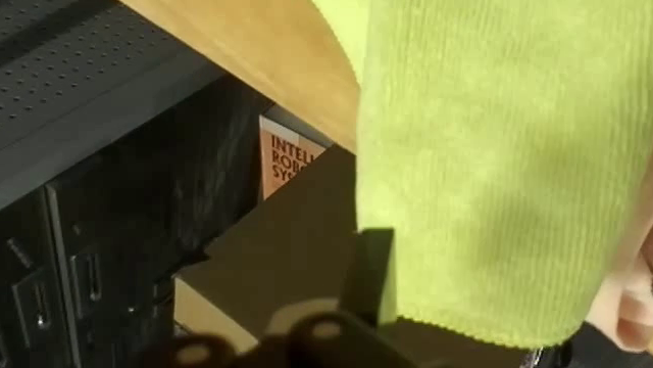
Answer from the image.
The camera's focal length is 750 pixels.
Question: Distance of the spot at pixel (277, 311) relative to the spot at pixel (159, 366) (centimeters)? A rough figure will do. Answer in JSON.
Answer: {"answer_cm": 68}

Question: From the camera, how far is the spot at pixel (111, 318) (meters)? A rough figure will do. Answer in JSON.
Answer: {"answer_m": 1.70}

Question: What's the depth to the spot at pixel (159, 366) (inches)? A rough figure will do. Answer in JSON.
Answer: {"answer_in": 4}

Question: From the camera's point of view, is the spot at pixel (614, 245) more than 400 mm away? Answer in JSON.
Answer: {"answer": false}

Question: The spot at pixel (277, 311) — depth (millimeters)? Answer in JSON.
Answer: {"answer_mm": 781}

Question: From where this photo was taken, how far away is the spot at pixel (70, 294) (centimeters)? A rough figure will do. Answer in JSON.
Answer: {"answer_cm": 148}

